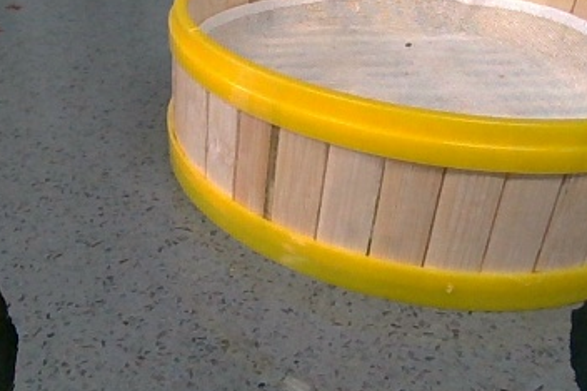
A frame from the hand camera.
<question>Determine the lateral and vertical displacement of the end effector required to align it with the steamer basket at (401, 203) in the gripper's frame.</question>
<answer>Right: 0.044 m; down: 0.035 m</answer>
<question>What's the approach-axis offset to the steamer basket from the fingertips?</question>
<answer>About 0.095 m</answer>
